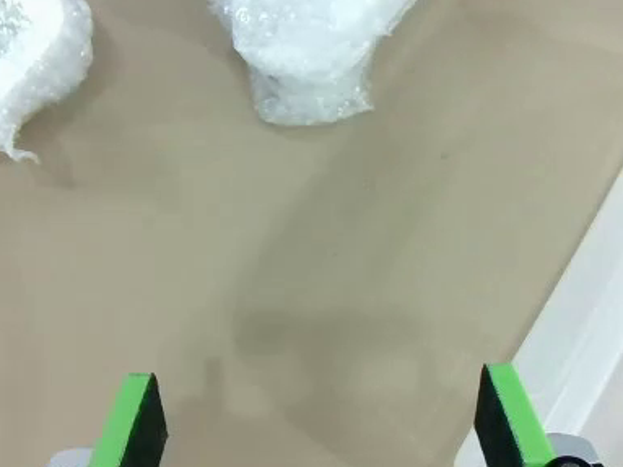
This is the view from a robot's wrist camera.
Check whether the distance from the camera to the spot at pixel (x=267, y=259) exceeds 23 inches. nope
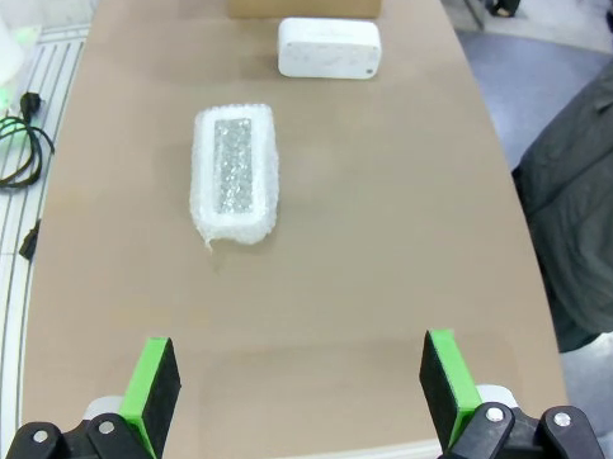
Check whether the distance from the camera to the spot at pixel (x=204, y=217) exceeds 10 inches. yep
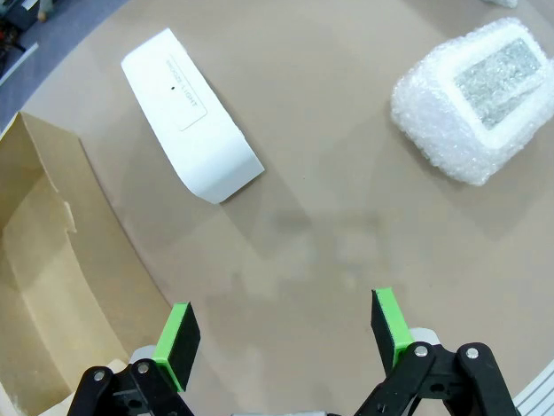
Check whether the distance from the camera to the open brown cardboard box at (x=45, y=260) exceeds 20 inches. nope
